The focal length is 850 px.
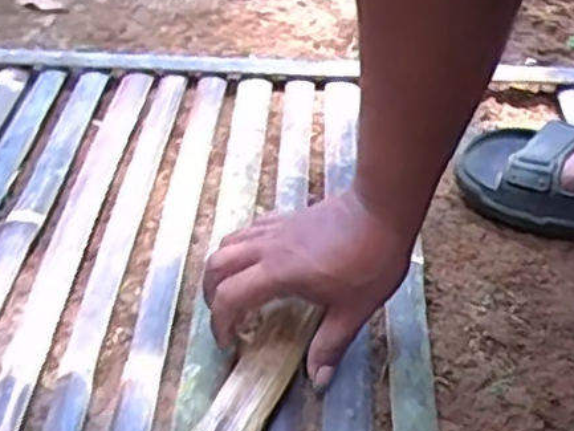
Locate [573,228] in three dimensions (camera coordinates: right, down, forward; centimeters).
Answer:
(24.5, 1.1, 70.8)

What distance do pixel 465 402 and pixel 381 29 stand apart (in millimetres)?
260

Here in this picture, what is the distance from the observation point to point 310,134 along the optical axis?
815mm

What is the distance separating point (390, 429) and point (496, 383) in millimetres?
90

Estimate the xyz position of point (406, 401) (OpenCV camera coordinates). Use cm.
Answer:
(7.9, 12.2, 55.4)

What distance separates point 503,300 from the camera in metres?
0.66

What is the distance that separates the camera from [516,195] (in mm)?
705

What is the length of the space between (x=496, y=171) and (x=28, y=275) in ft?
1.27

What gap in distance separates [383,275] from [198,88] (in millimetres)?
414

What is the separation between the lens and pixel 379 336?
0.61m

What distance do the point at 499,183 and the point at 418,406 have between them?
241 millimetres

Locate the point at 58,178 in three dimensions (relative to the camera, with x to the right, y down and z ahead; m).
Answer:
(-0.193, -0.031, 0.748)

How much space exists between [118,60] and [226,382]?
49.2 cm

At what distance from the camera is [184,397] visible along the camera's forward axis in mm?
561

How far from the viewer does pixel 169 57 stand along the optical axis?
946mm

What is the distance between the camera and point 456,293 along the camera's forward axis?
0.66 metres

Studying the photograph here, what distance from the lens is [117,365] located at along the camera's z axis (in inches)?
23.63

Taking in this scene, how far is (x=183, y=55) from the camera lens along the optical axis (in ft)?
3.15
